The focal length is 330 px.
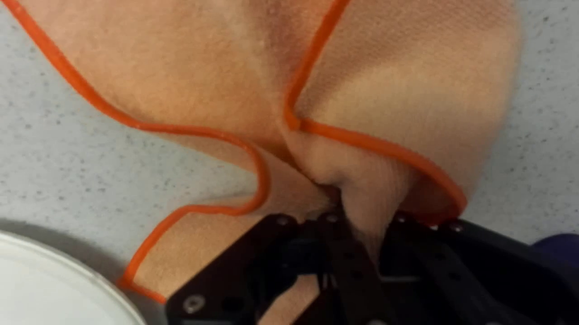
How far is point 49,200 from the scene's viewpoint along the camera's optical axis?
16.6cm

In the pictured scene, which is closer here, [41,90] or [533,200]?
[41,90]

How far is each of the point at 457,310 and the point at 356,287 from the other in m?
0.023

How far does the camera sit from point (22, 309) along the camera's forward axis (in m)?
0.190

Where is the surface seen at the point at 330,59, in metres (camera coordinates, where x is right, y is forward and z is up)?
(0.016, 0.131, 0.041)

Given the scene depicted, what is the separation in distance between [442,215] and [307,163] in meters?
0.062

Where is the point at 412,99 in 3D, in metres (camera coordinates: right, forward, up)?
(0.048, 0.131, 0.025)

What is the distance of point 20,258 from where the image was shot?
0.555ft

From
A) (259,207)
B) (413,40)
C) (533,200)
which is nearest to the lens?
(413,40)

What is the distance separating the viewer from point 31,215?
16.9 cm

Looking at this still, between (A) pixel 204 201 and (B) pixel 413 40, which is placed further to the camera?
(A) pixel 204 201

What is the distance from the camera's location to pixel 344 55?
0.130 meters

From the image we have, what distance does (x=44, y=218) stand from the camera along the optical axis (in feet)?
0.560

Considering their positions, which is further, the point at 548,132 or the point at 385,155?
the point at 548,132

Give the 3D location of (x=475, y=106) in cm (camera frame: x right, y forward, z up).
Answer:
(7.7, 13.9, 2.4)

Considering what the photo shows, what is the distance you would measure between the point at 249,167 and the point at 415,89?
0.260ft

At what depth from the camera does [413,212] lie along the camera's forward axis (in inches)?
5.68

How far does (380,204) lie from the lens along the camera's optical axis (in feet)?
0.427

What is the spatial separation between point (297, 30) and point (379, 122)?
48 mm

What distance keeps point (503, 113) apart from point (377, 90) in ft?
0.210

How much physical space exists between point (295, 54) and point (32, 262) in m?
0.168

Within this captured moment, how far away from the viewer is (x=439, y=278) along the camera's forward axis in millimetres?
88

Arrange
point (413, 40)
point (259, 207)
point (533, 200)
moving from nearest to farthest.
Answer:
point (413, 40) → point (259, 207) → point (533, 200)
